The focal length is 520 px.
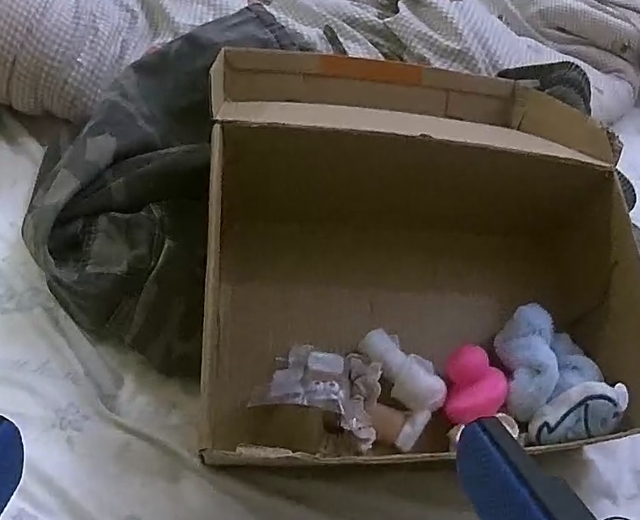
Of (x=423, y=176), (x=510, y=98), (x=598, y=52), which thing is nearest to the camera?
(x=423, y=176)

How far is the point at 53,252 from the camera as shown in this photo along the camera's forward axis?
0.33 metres

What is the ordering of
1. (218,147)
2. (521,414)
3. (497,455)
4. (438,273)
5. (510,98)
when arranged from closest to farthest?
1. (497,455)
2. (218,147)
3. (521,414)
4. (438,273)
5. (510,98)

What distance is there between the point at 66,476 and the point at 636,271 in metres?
0.39

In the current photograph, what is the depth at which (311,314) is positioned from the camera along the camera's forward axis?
1.177 ft

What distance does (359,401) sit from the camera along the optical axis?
313mm

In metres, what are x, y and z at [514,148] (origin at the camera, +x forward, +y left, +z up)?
(0.322, -0.129, 0.072)

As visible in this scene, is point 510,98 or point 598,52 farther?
point 598,52

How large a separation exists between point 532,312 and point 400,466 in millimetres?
136

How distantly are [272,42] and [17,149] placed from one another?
0.28 metres

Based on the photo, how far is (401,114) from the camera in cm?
44.4

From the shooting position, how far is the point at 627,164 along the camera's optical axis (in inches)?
27.40

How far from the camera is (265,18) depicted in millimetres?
487

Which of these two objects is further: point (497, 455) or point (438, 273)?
point (438, 273)

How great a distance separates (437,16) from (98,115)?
16.07 inches

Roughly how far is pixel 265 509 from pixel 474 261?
0.24m

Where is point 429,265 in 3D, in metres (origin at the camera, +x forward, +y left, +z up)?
(0.394, -0.084, -0.004)

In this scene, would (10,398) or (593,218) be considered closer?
(10,398)

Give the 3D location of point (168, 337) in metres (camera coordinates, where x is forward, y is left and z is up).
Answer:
(0.324, 0.097, -0.050)

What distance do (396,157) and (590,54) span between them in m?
0.78

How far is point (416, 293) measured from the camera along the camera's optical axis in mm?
381

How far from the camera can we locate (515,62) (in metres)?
0.58

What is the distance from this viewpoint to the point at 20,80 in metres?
0.43
